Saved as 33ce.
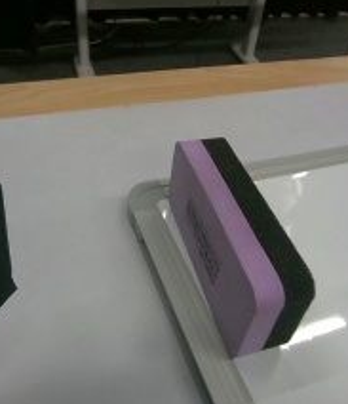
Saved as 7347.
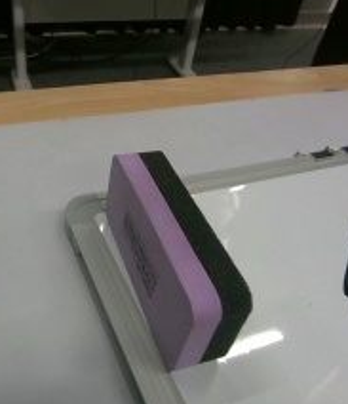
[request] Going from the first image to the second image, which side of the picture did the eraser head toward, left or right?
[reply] left
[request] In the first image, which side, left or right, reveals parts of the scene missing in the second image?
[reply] left
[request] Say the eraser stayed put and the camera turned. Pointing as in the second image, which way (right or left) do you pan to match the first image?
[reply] left
